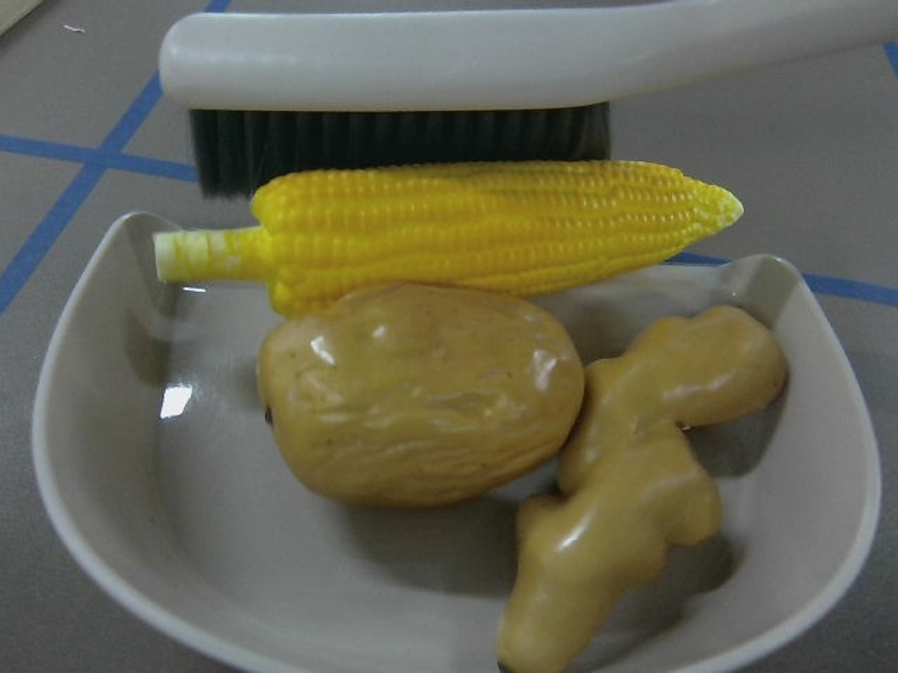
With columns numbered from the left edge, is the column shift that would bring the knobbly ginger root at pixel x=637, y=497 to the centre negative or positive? Negative.
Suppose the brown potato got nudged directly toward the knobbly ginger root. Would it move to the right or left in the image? Right.
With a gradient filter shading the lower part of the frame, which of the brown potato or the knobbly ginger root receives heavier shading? The knobbly ginger root.
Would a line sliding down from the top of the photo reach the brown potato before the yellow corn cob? No.
